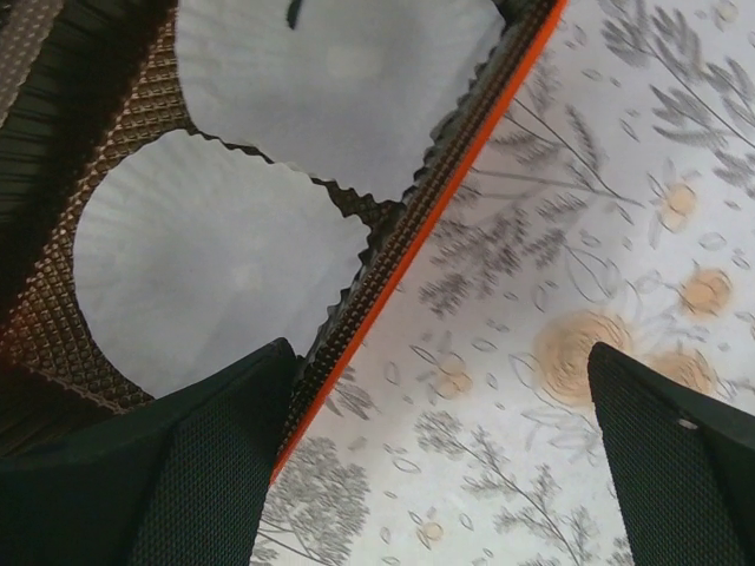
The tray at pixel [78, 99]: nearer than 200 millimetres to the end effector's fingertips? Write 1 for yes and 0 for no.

1

